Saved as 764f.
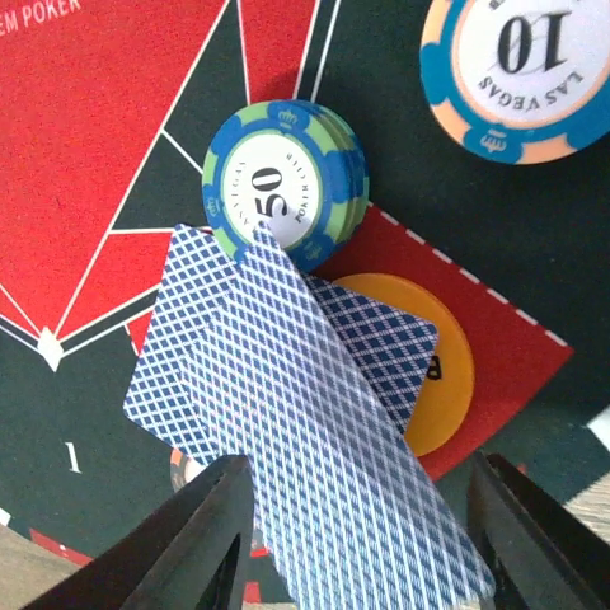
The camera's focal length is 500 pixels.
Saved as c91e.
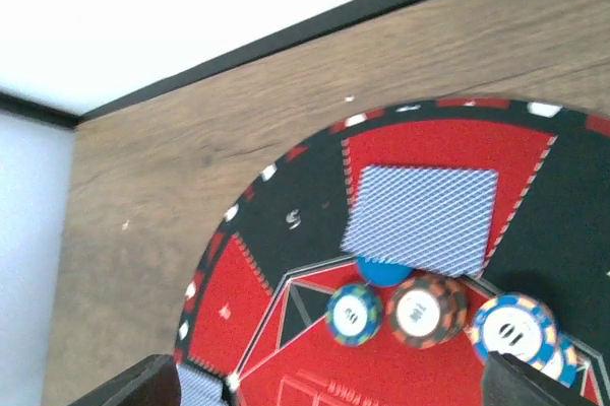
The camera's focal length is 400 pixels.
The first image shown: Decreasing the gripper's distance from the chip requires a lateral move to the right.
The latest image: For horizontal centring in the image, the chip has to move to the left.
